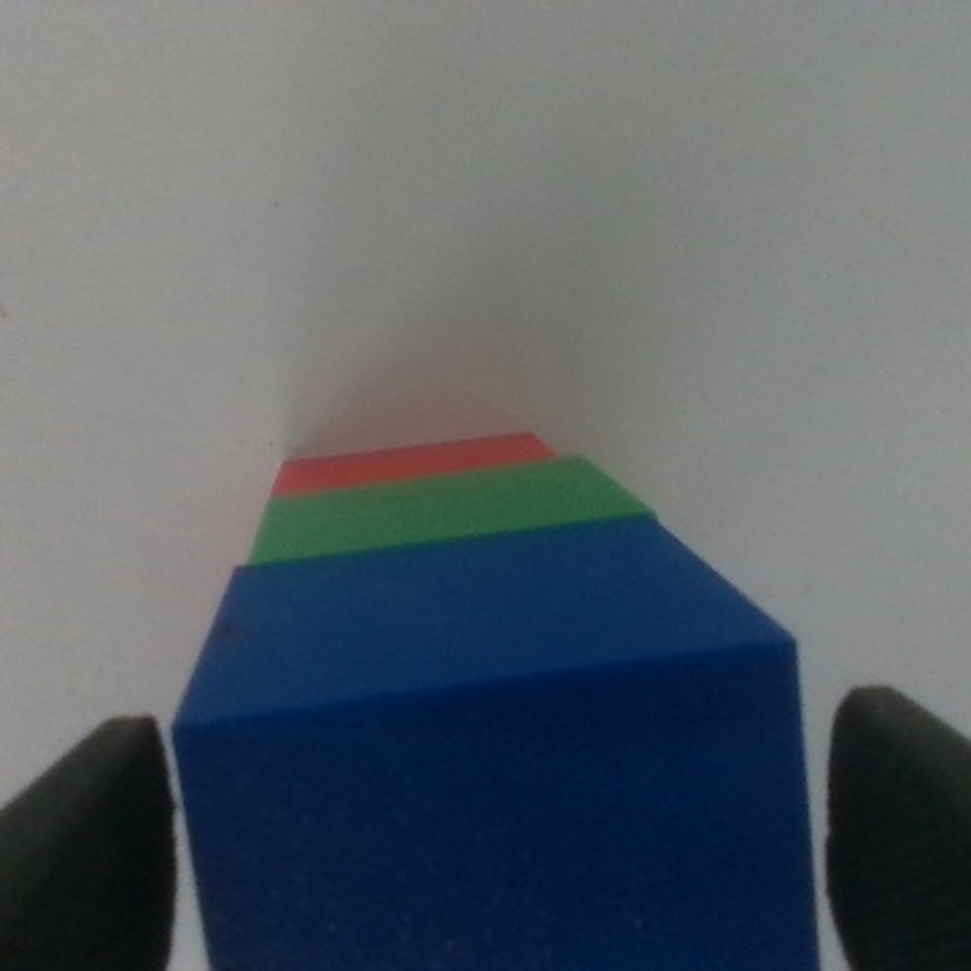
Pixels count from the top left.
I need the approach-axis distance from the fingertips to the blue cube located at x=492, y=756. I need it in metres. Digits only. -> 0.008
